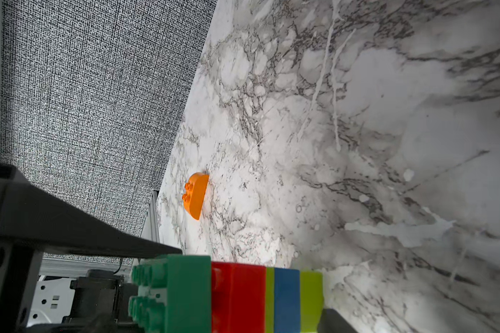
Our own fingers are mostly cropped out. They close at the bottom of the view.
Operator: How far left or right of the fingertips is the green brick at [176, 298]? Give it in centimetres. Count right as positive.
Robot: -1.7
Operator: find the forward offset of the green brick at [176, 298] from the fingertips along the tool axis
Give it in centimetres.
Robot: 0.8
